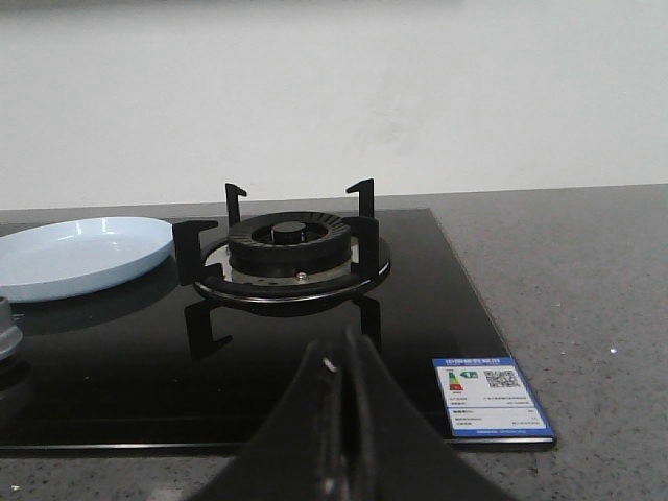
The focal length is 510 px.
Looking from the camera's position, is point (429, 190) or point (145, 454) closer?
point (145, 454)

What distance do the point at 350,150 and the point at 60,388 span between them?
501 millimetres

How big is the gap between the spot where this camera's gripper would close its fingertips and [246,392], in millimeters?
186

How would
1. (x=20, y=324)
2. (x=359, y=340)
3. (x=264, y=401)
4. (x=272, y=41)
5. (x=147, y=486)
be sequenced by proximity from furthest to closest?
1. (x=272, y=41)
2. (x=20, y=324)
3. (x=264, y=401)
4. (x=147, y=486)
5. (x=359, y=340)

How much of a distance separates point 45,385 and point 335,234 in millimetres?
237

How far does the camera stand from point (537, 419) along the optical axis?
0.251 metres

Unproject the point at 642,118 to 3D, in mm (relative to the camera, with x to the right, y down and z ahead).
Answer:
(414, -159, 689)

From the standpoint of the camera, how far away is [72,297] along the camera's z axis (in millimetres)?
424

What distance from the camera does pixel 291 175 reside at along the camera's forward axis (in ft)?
2.406

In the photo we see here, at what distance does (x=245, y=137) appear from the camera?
71.6cm

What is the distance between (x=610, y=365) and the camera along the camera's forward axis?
1.009ft

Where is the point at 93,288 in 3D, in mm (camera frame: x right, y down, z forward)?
(-192, 41, 419)

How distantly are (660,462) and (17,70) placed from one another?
80.2cm

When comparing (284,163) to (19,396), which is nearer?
(19,396)

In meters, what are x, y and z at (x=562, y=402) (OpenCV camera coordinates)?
(0.123, 0.087, 0.276)

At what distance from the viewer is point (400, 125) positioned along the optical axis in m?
0.703

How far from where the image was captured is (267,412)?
270 mm

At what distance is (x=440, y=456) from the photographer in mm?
70

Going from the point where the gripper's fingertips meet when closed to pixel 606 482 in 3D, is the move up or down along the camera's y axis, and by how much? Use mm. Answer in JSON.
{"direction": "down", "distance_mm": 73}

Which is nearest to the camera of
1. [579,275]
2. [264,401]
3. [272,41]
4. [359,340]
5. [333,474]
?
[333,474]

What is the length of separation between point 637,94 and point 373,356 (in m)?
0.729

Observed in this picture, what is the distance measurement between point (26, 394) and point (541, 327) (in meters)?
0.325

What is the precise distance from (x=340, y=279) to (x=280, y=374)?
0.121 metres

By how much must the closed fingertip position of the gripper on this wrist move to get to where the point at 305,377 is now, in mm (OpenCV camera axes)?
(-8, -7, -22)

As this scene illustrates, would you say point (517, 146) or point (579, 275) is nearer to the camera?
point (579, 275)

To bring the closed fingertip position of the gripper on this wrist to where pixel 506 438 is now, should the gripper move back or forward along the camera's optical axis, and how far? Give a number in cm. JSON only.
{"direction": "forward", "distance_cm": 12.3}

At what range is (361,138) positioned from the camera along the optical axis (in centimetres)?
71.1
